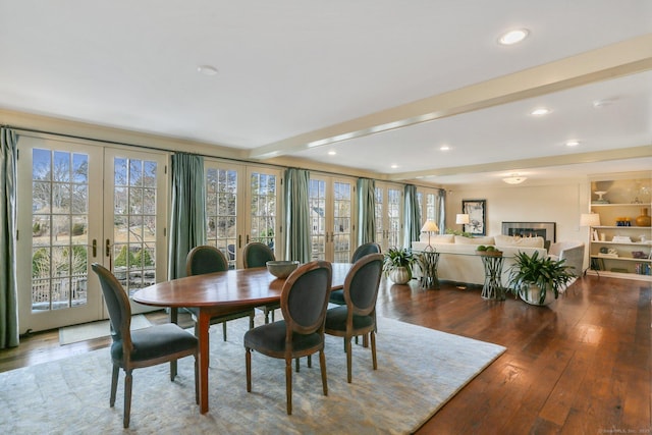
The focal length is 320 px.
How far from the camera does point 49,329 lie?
3666mm

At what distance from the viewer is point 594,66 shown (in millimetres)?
2135

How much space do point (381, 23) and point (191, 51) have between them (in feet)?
4.18

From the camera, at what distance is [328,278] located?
2.31 meters

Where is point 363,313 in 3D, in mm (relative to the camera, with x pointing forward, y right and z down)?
(2654, 304, 782)

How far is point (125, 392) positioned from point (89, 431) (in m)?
0.27

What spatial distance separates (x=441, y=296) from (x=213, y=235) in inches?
147

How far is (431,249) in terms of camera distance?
6.06 m

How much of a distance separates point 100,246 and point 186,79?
2564 millimetres

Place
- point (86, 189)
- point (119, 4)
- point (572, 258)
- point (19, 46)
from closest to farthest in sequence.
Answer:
point (119, 4) → point (19, 46) → point (86, 189) → point (572, 258)

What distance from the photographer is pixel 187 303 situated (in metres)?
2.13

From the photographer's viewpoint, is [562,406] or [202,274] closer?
[562,406]

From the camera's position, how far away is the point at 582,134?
4.16 metres

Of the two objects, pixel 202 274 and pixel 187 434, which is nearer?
pixel 187 434

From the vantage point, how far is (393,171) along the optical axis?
7621 millimetres

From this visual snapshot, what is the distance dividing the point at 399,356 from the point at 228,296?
66.8 inches

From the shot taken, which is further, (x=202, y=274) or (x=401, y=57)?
(x=202, y=274)

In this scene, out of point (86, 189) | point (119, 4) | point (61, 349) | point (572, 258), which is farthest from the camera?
point (572, 258)

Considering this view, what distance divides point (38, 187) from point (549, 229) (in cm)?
1051

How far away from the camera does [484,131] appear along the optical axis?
4129 mm

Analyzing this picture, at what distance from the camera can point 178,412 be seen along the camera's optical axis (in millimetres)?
2141

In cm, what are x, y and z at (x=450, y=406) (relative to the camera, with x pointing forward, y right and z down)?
(224, 86, 130)

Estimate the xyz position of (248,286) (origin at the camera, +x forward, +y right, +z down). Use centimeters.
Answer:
(265, -64, 57)
